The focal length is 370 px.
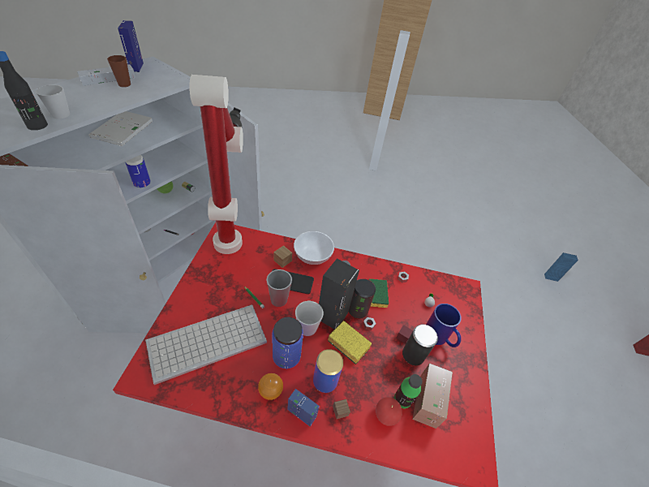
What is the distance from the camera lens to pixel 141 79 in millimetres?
1522

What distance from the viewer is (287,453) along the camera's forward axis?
5.019 feet

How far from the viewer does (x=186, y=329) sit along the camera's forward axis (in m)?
1.038

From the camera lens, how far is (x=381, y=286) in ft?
3.922

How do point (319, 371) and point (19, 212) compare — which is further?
point (19, 212)

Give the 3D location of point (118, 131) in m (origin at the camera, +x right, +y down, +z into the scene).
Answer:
(-0.866, -0.470, 1.560)

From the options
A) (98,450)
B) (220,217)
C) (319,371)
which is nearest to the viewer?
(319,371)

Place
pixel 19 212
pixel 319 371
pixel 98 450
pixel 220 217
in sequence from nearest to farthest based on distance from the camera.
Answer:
pixel 319 371, pixel 220 217, pixel 19 212, pixel 98 450

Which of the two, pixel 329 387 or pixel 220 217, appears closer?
pixel 329 387

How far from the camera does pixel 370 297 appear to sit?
1052 mm

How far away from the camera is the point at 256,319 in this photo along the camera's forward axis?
1083 mm

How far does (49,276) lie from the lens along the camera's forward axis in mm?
1466

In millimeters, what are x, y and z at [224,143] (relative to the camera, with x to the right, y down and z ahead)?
(-270, -270, 999)

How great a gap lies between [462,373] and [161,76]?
5.235 feet

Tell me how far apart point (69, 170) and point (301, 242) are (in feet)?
2.419

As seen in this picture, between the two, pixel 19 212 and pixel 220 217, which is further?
pixel 19 212

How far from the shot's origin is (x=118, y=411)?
5.167ft

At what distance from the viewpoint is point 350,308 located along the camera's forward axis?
1.121 metres

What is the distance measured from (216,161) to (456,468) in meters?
0.986

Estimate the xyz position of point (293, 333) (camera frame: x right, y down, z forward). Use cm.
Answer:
(-7.7, 22.1, 91.4)

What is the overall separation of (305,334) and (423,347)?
0.330 m

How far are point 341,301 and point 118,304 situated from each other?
3.791ft

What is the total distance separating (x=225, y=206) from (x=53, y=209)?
59.0 cm
